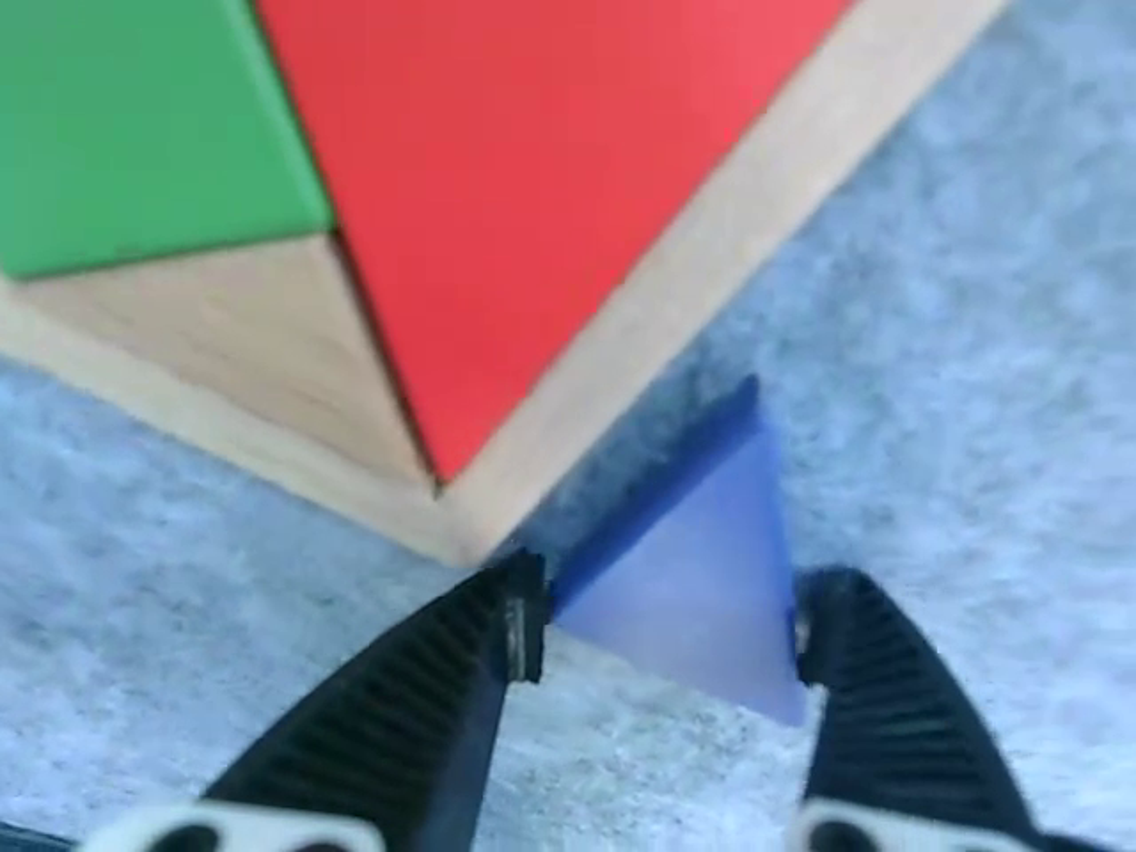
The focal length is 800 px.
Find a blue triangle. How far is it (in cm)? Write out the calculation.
Pixel: (684, 570)
Edge pixels: (559, 568), (789, 549)
Size in the image = √((789 − 559)² + (568 − 549)²) = 231 px
Actual size ≈ 3.1 cm
Distance from the camera = focal length × actual size ÷ size in the image = 800 × 3.1 ÷ 231 = 10.7 cm
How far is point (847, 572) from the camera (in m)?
0.107
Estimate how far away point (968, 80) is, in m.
0.069
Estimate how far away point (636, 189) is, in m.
0.067
